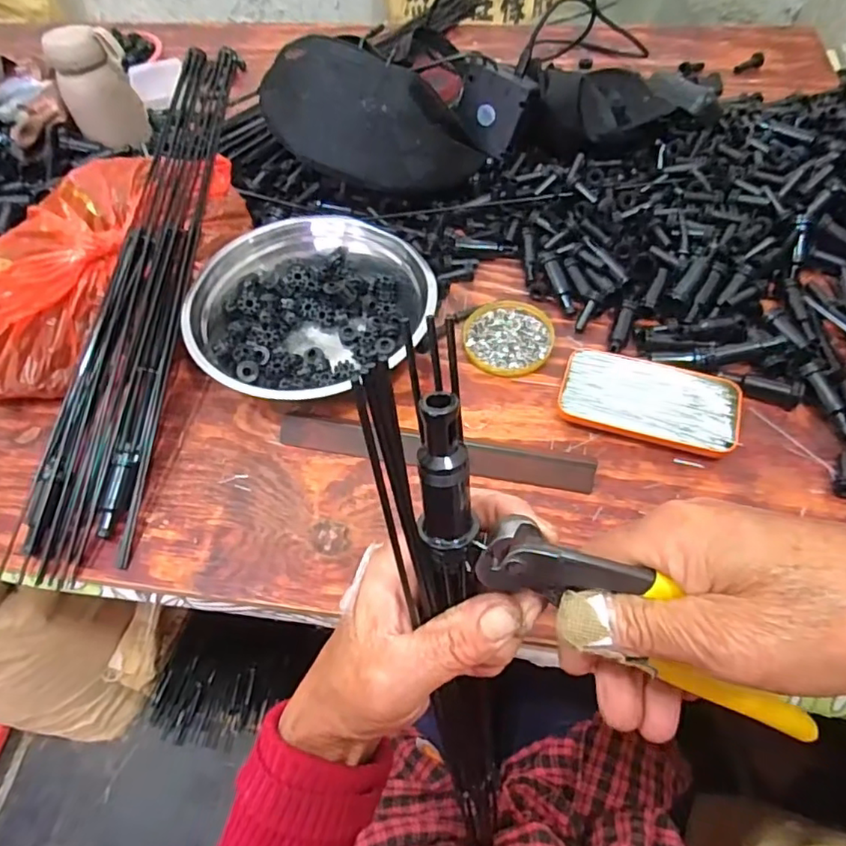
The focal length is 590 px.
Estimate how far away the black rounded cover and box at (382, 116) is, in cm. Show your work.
Opposite edges: (259, 89), (518, 131)
Real span ≈ 27.8 cm
Span in pixels = √((518 − 259)² + (131 − 89)²) = 262 px
Distance = focal length × real span / span in pixels = 590 × 27.8 / 262 = 62.6 cm
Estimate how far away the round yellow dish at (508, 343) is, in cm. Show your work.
Opposite edges: (461, 338), (554, 338)
Real span ≈ 8.9 cm
Span in pixels = 554 − 461 = 93 px
Distance = focal length × real span / span in pixels = 590 × 8.9 / 93 = 56.5 cm
